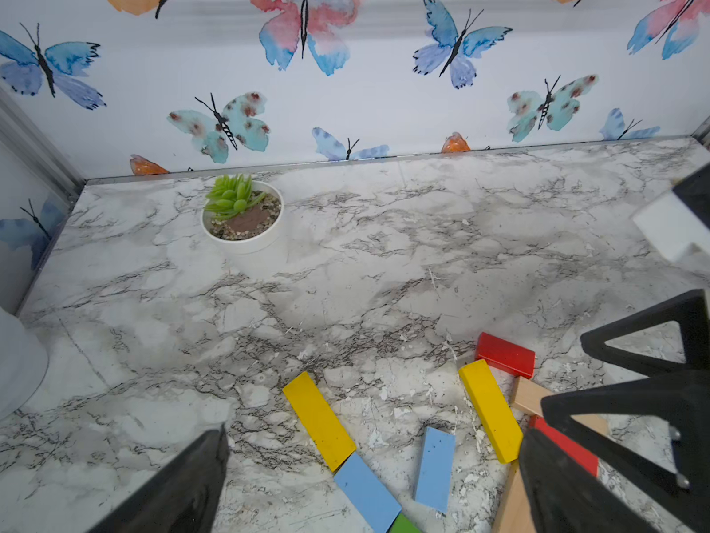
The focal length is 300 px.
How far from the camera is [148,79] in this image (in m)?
0.431

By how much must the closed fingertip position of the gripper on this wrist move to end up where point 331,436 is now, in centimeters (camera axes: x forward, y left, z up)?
(19.5, 2.6, -10.4)

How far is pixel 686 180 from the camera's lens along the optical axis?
12.6 centimetres

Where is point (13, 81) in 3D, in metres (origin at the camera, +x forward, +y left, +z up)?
(0.416, 0.449, 0.229)

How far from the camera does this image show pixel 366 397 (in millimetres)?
321

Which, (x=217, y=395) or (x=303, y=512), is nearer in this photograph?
(x=303, y=512)

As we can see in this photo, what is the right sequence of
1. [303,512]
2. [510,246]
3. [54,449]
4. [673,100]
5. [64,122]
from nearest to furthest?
[303,512] → [54,449] → [510,246] → [64,122] → [673,100]

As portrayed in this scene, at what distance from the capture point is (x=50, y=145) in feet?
1.574

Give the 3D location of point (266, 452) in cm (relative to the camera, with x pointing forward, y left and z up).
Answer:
(29.6, 8.7, -17.3)

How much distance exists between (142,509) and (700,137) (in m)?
0.964

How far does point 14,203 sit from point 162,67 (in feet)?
0.911

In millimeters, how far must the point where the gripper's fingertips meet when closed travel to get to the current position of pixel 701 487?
135

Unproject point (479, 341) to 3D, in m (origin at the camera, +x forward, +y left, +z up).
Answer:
(0.335, -0.144, -0.081)

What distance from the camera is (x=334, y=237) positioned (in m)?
0.437

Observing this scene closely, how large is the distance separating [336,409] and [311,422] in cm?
3.1

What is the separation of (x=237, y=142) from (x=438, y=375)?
0.460 m

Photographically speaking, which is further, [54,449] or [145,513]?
[54,449]

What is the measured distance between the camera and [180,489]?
73mm

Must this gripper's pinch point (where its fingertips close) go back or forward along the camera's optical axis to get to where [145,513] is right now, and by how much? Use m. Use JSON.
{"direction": "back", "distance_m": 0.031}

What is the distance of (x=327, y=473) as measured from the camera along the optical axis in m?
0.286

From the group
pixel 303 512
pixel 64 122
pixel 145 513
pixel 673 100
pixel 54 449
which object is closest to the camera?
pixel 145 513

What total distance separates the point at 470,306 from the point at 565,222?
0.224 metres

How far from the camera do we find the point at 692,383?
12.5cm

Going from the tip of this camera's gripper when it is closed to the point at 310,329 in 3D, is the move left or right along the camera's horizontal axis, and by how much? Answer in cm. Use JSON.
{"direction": "left", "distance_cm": 5.6}

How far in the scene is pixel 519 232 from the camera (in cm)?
44.0

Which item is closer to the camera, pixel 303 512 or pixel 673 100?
pixel 303 512

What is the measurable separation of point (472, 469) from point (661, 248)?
24.7 cm
